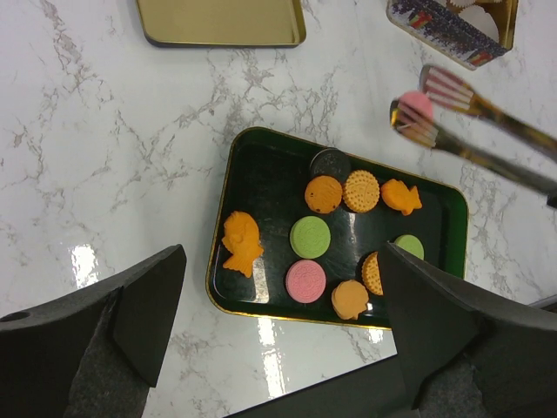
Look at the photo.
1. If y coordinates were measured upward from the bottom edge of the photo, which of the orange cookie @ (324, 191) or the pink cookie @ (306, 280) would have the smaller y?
the pink cookie
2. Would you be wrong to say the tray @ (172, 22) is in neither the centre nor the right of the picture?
no
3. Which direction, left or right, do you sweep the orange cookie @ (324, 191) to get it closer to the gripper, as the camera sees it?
left
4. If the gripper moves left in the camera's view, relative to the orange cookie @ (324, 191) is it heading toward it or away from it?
away from it
